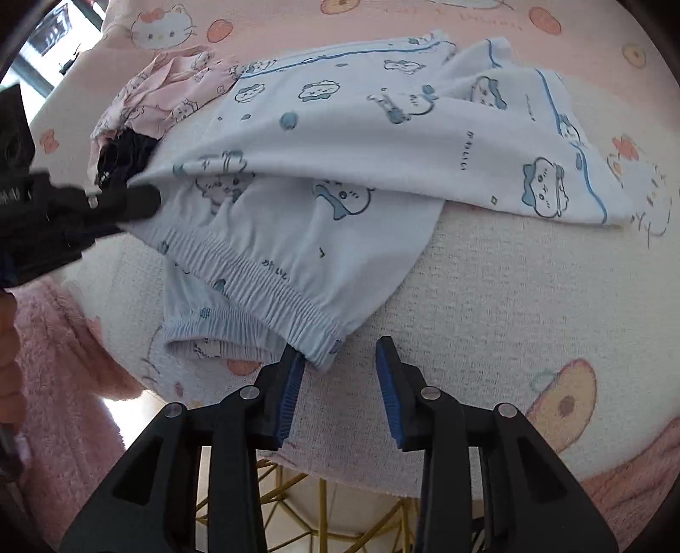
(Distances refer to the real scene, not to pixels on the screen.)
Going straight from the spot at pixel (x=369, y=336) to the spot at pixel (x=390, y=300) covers 2.2 cm.
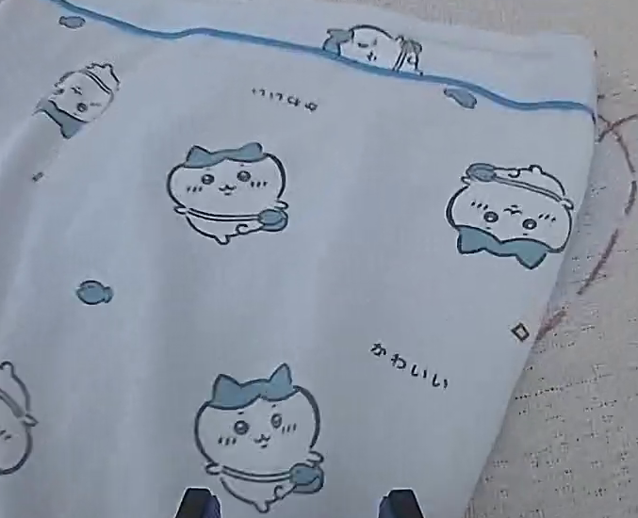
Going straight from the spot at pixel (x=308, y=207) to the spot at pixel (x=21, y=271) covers 10.7 cm.
